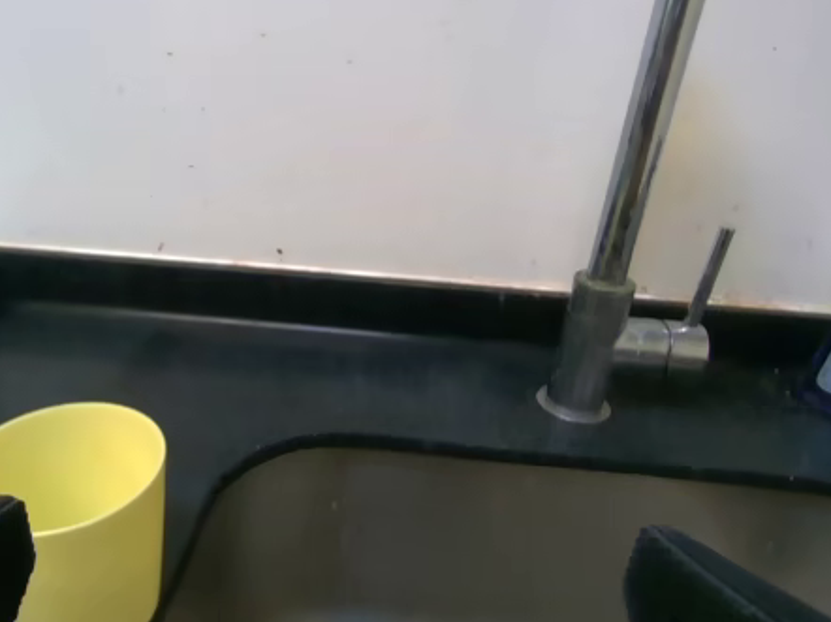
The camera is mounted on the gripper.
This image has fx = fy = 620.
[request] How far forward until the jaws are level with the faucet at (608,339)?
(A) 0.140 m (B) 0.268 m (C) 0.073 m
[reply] B
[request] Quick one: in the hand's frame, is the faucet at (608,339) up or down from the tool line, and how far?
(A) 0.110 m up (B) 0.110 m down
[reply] B
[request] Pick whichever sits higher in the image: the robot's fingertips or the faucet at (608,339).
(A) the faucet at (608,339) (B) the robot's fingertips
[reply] A
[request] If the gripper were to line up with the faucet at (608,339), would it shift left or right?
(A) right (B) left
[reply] A
